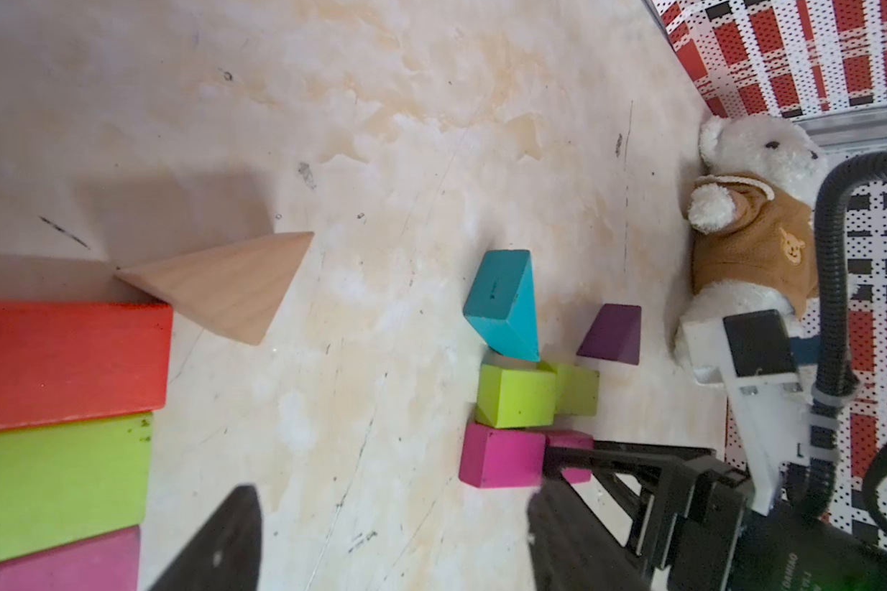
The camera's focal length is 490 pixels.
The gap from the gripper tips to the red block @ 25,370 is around 9.9 centimetres.
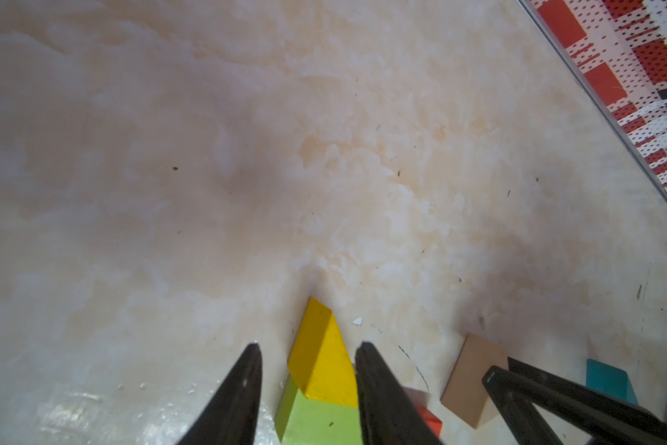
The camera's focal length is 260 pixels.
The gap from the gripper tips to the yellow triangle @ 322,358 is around 4.3 centimetres.
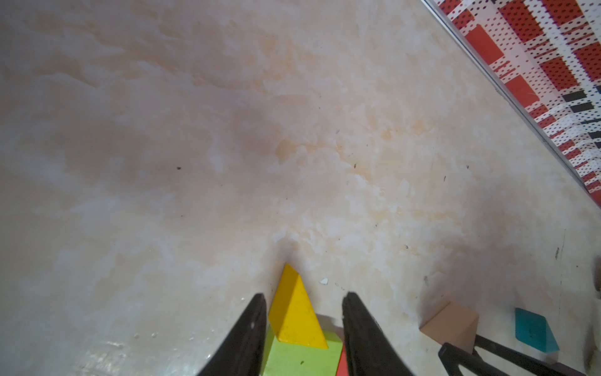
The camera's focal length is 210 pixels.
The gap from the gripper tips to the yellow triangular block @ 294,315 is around 5.6 centimetres.
